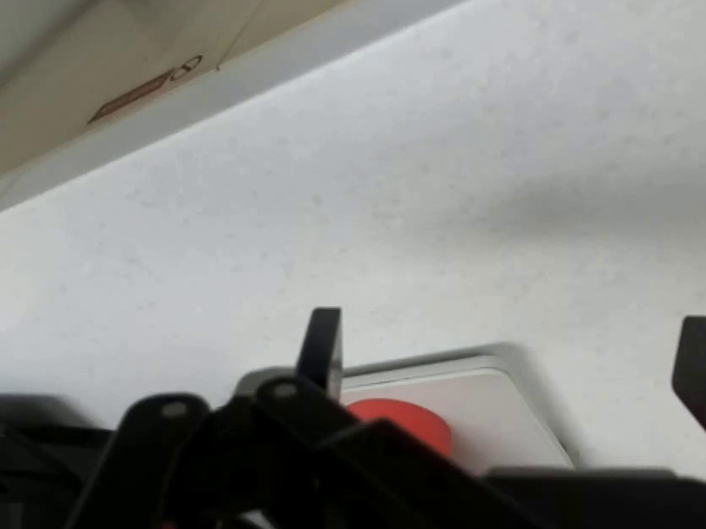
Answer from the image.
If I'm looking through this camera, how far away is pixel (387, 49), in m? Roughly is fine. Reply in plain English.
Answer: From where the picture was taken, pixel (387, 49) is about 0.20m away.
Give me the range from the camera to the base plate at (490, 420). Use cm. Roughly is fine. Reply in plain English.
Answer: Seen from the camera, the base plate at (490, 420) lies at a depth of 31cm.
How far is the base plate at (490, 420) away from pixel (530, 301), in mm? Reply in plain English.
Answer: Measured point to point, the base plate at (490, 420) and pixel (530, 301) are 75mm apart.
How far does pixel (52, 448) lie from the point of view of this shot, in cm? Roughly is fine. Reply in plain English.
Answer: Seen from the camera, pixel (52, 448) lies at a depth of 48cm.
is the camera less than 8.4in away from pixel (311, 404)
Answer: yes
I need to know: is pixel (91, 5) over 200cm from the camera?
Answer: no
